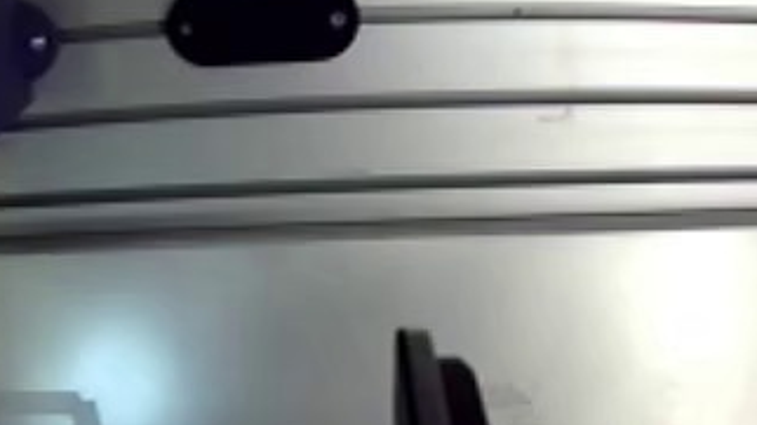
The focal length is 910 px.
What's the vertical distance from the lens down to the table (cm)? about 49.2 cm
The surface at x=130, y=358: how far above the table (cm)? about 0.0 cm
